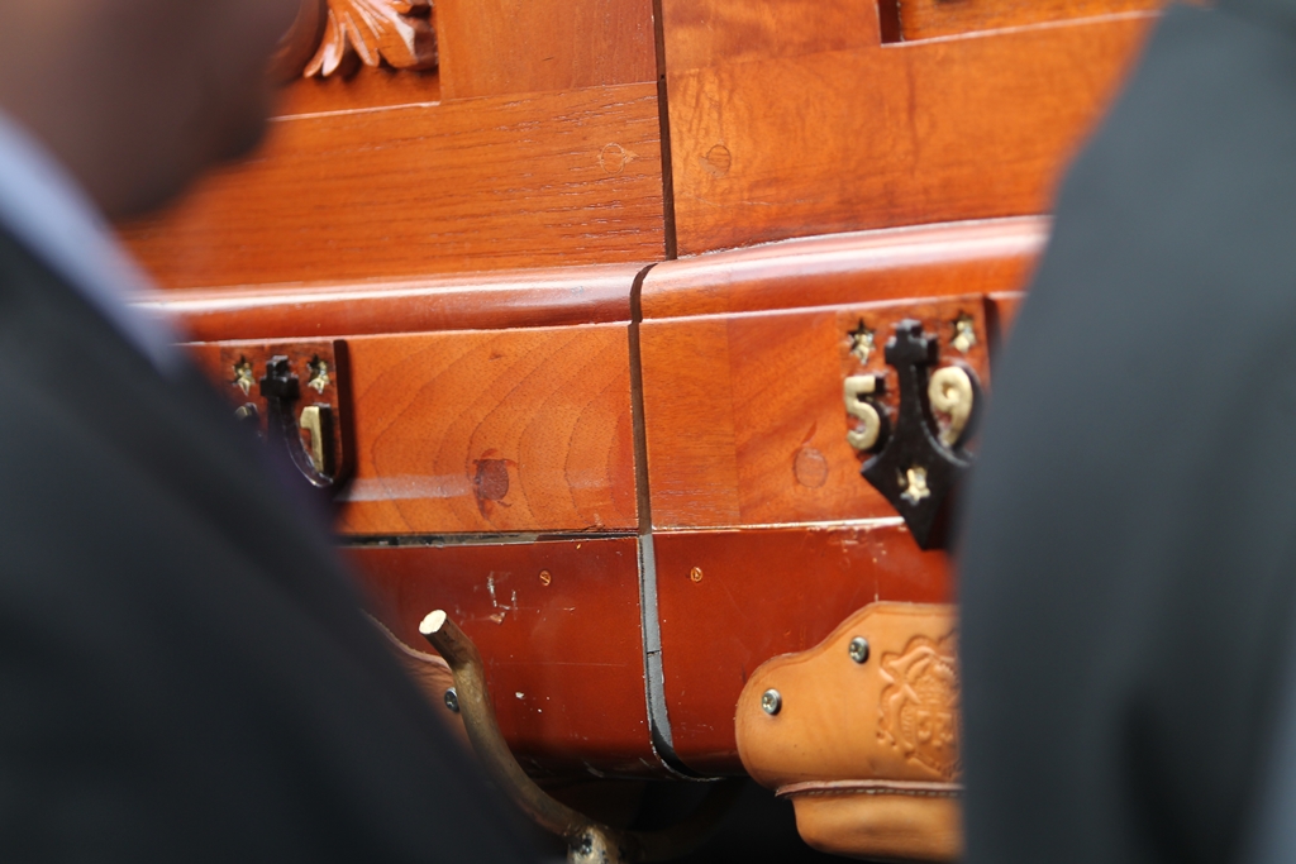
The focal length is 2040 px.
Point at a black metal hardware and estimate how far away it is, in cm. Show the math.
Pixel: (918, 443)
Endpoints: (910, 319), (925, 547)
Size in pixels = sqrt((925 - 910)**2 + (547 - 319)**2) = 228 px
Physical size ~ 14.0 cm
Distance from the camera = focal length * physical size / size in pixels = 2040 * 14.0 / 228 = 125.3 cm
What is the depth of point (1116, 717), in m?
0.873
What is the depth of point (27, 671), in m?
0.809
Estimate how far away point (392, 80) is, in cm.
145.7
